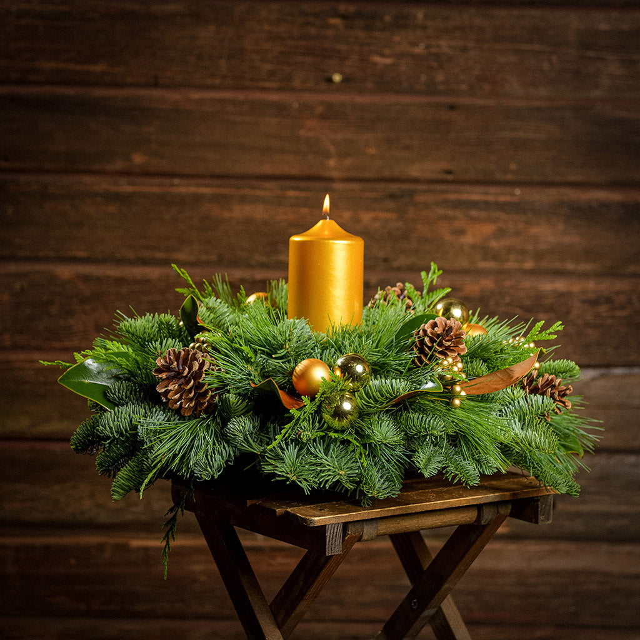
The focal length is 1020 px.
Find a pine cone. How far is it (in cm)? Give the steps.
Position in the image: (185, 381)
Endpoints: (169, 349), (200, 414)
Apparent span = sqrt((200 - 169)^2 + (414 - 349)^2) = 72 px
Real span ≈ 6.6 cm
Depth = focal length * real span / apparent span = 1020 * 6.6 / 72 = 93.5 cm
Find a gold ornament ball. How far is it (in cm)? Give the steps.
Position in the image: (340, 410)
Endpoints: (325, 420), (356, 401)
Apparent span = sqrt((356 - 325)^2 + (420 - 401)^2) = 36 px
Real span ≈ 3.3 cm
Depth = focal length * real span / apparent span = 1020 * 3.3 / 36 = 93.5 cm
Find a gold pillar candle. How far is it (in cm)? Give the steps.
Position in the image: (325, 274)
Endpoints: (325, 330), (327, 195)
Apparent span = sqrt((327 - 325)^2 + (330 - 195)^2) = 135 px
Real span ≈ 13.6 cm
Depth = focal length * real span / apparent span = 1020 * 13.6 / 135 = 102.8 cm
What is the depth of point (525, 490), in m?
1.024
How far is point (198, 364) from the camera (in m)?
0.948
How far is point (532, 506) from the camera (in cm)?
106.2
